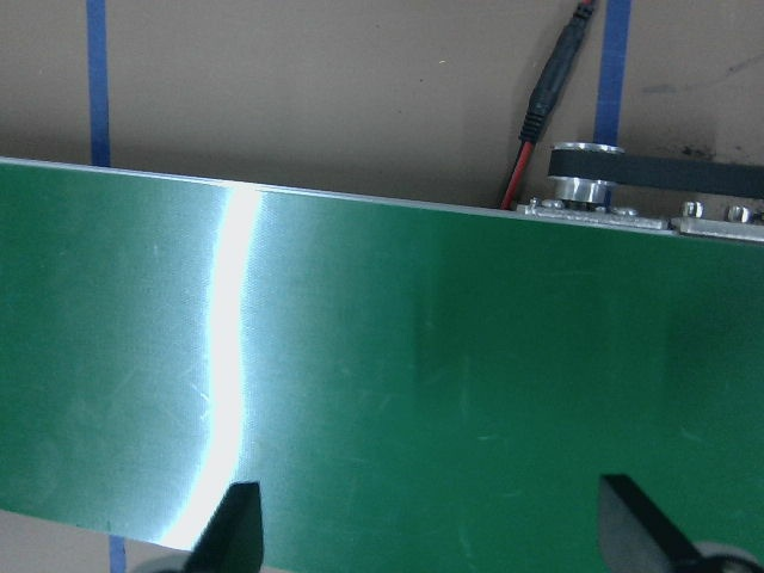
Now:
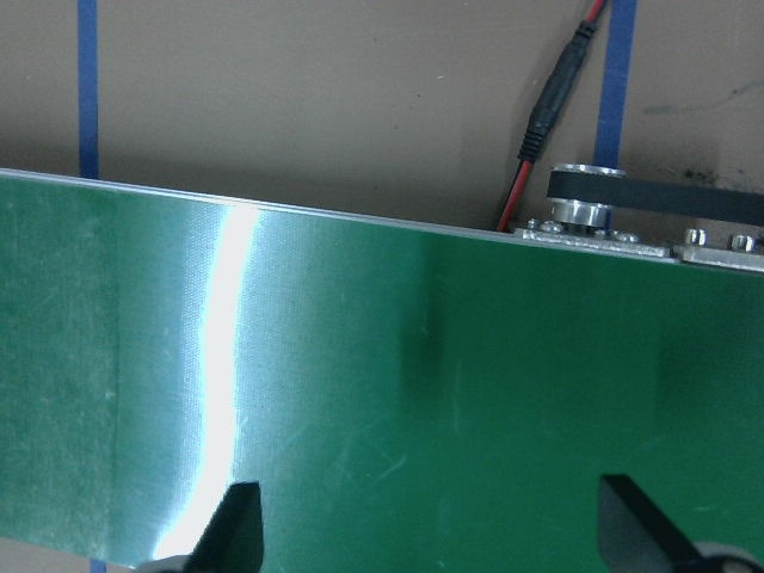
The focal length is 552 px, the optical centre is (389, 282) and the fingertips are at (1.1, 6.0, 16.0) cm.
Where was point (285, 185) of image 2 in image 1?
[291, 171]
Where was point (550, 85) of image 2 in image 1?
[550, 67]
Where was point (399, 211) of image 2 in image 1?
[402, 193]
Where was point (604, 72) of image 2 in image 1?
[602, 53]
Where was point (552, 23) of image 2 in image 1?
[550, 6]
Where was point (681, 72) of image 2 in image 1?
[677, 51]
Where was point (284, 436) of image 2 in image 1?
[292, 428]
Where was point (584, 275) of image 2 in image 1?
[585, 250]
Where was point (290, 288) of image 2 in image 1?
[296, 271]
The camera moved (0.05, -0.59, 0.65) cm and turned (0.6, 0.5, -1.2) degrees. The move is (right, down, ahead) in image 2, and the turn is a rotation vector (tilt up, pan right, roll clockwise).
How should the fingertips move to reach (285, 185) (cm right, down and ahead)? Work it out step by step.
Match in image 1: (291, 171)
Lens distortion: small
Corrected for the turn = (291, 171) rotated by (-0.6, -0.5, 1.2) degrees = (289, 175)
Disparity in y = 175 - 185 = -10 px
Pixels from centre = 175 - 282 = -107 px
Depth = (focal length * move down - pixels from centre * move ahead) / disparity = (552 * (-0.59) - (-107) * 0.65) / (-10) = (-325.68 - (-69.55)) / (-10) = -256.13 / (-10) = 25.6 cm
Right of the camera = (x - centre x) * depth / focal length = (285 - 389) * 25.6 / 552 = -4.8 cm
Down from the camera = (y - centre y) * depth / focal length = (185 - 282) * 25.6 / 552 = -4.5 cm
Offset = (right, down, depth) - fingertips = (-4.8, -4.5, 25.6) - (1.1, 6.0, 16.0) = (-5.9, -10.5, 9.6) cm
Is that point where the fingertips would close? no
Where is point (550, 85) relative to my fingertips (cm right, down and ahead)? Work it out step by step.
Match in image 1: (550, 67)
Lens distortion: small
Corrected for the turn = (550, 67) rotated by (-0.6, -0.5, 1.2) degrees = (549, 78)
Disparity in y = 78 - 85 = -7 px, too small to triangulate
Depth by eye ≈ 23.1 cm
Right of the camera = (x - centre x) * depth / focal length = (550 - 389) * 23.1 / 552 = 6.7 cm
Down from the camera = (y - centre y) * depth / focal length = (85 - 282) * 23.1 / 552 = -8.2 cm
Offset = (right, down, depth) - fingertips = (6.7, -8.2, 23.1) - (1.1, 6.0, 16.0) = (5.6, -14.2, 7.1) cm
Is that point where the fingertips would close? no
